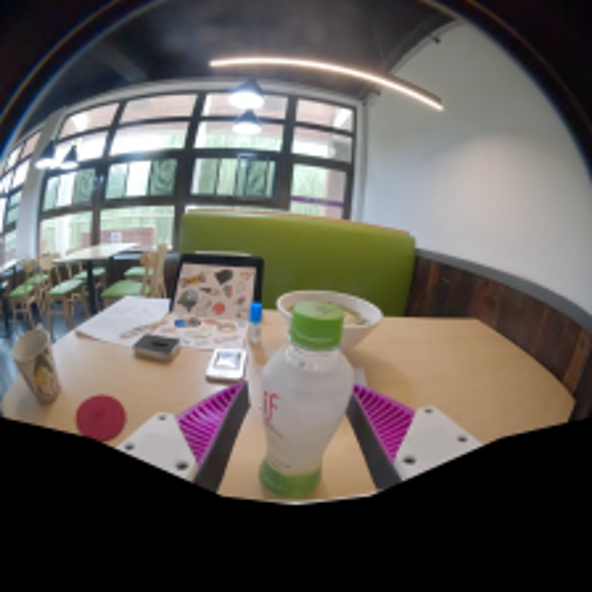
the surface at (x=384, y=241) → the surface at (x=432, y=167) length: 81.5 centimetres.
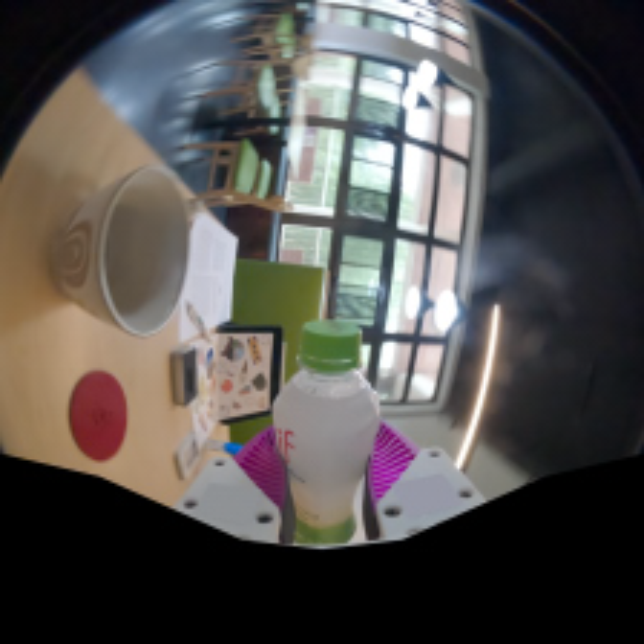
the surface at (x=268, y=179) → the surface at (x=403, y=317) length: 231.0 centimetres.
